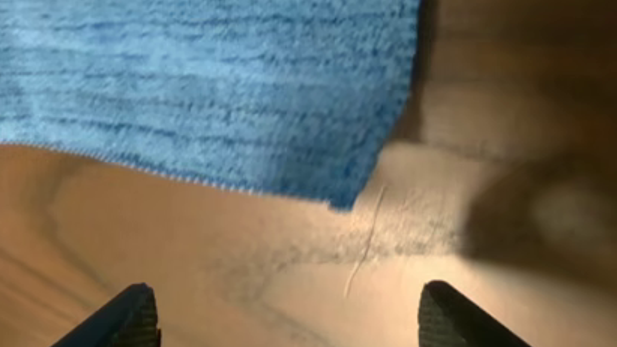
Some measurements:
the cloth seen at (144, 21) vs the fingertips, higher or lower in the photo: Higher.
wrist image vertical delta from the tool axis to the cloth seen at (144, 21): Up 48 millimeters.
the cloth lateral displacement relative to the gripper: Left 35 millimeters.
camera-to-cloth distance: 124 millimeters.
